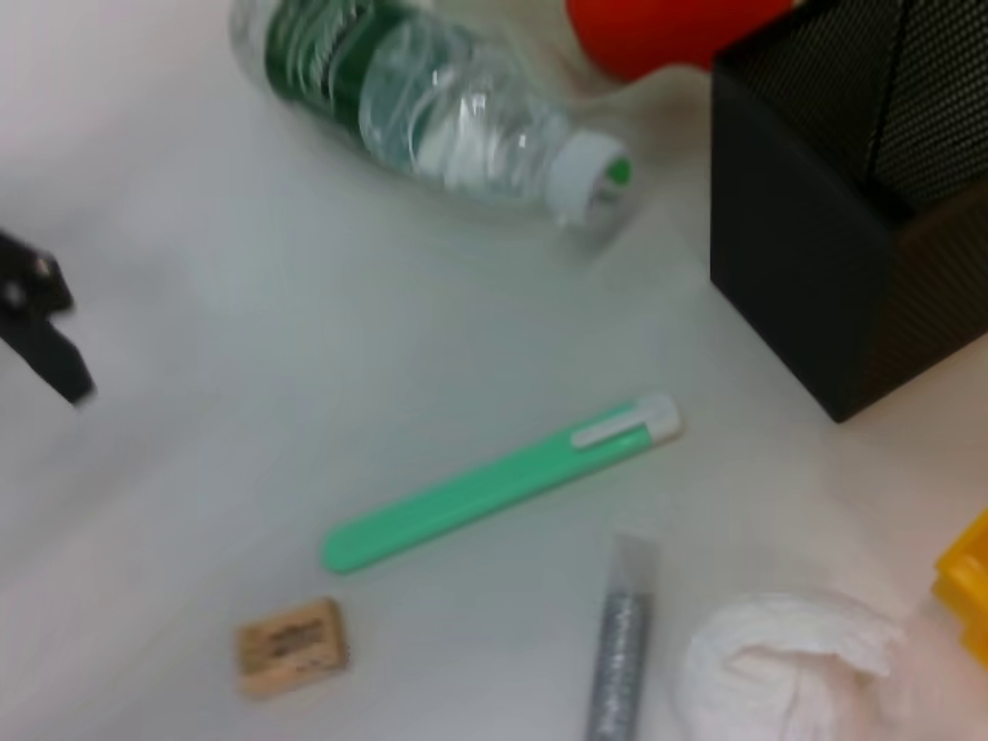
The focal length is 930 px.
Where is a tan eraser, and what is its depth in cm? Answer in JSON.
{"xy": [289, 649], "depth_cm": 29.8}
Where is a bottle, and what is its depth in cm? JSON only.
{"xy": [426, 93], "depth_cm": 34.6}
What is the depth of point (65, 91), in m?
0.475
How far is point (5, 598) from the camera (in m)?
0.343
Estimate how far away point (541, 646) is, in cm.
29.6
